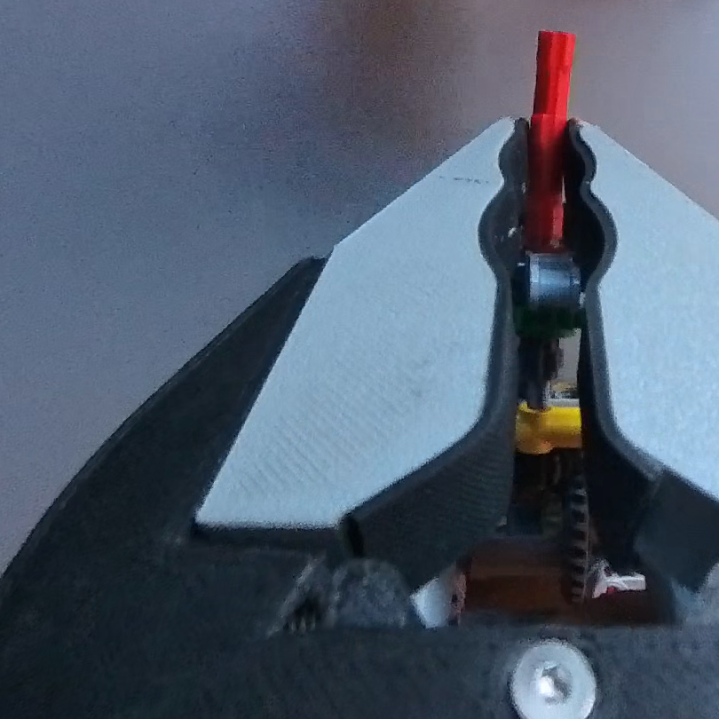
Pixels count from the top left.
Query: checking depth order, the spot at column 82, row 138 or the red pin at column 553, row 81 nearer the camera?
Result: the red pin at column 553, row 81
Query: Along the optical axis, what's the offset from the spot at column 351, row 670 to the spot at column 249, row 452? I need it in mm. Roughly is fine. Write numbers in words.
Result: twenty-one millimetres
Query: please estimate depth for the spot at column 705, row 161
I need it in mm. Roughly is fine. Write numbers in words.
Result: one hundred sixty-three millimetres
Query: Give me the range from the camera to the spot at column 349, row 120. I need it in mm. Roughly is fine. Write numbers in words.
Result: one hundred sixty-four millimetres
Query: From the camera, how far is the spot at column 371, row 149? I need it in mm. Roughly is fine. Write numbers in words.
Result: one hundred sixty-five millimetres
